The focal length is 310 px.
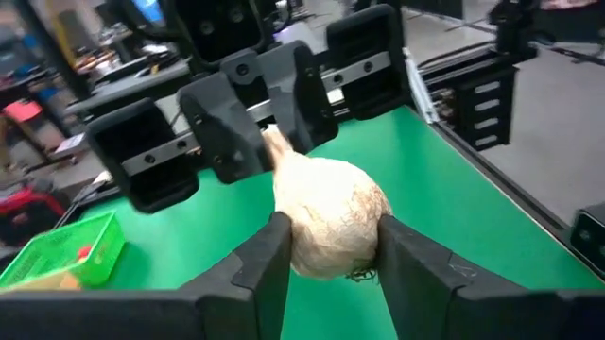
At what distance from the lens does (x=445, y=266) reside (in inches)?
2.64

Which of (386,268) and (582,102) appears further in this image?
(582,102)

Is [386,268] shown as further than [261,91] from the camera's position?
No

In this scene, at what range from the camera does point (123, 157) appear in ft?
0.568

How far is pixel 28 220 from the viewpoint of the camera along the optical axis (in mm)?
2267

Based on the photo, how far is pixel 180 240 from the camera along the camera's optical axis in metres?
0.475

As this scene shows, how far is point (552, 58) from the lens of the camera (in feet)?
7.527

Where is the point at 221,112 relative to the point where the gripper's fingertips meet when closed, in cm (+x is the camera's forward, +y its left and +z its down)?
(3.9, 5.1, -4.8)

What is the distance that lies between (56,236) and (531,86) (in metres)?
2.612

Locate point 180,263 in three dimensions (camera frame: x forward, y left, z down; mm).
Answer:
(431, 177, 129)

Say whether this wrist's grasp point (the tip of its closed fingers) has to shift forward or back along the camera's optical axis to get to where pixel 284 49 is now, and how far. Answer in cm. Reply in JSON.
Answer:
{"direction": "forward", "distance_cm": 5.1}

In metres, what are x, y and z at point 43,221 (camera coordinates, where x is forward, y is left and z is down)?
(2.311, 1.994, 0.371)

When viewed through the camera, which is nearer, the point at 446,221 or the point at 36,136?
the point at 446,221

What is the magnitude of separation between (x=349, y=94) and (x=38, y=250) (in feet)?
1.901

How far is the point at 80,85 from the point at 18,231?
7.039 ft

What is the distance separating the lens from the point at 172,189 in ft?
0.634

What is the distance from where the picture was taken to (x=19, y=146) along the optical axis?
3.497 metres

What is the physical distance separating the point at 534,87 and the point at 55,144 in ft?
15.981

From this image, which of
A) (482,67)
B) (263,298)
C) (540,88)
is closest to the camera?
(263,298)

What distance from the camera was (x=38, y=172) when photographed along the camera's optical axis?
340.5 cm

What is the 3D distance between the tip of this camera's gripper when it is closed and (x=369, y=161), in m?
0.394

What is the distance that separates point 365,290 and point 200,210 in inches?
12.79

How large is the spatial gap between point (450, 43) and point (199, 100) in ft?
11.290

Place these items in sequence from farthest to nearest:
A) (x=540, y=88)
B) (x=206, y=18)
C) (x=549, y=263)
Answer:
(x=540, y=88) → (x=549, y=263) → (x=206, y=18)

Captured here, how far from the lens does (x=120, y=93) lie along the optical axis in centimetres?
89.2

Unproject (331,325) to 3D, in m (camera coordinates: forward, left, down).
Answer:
(0.297, -0.025, 0.149)

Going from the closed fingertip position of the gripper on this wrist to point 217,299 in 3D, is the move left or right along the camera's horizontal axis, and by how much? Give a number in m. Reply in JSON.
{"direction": "left", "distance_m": 0.022}
